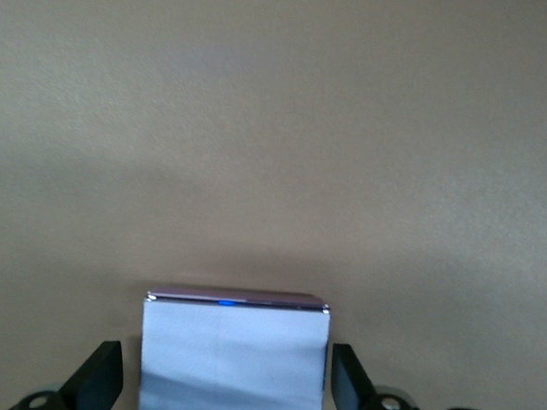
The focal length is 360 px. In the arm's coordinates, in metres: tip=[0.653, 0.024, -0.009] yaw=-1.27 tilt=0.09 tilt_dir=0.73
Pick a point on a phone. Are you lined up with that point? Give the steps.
Phone: at (230, 368)
Going straight down, the gripper lands at: (230, 352)
Gap right in the picture ≈ 0.002 m
Gap up in the picture ≈ 0.002 m
Picture right, in the arm's axes = (cos(yaw), sin(yaw)) = (cos(-1.27), sin(-1.27)) = (0.296, -0.955)
Picture up, in the arm's axes = (-sin(yaw), cos(yaw)) = (0.955, 0.296)
Move = gap right × picture right + gap up × picture up = 0.002 × (0.296, -0.955) + 0.002 × (0.955, 0.296) = (0.003, -0.001) m
Target = tip + move = (0.653, 0.024) + (0.003, -0.001) = (0.656, 0.023) m
Distance to move = √(0.003² + (-0.001)²) = 0.003 m
Lined up (within 0.02 m)? 0.003 < 0.02, so yes
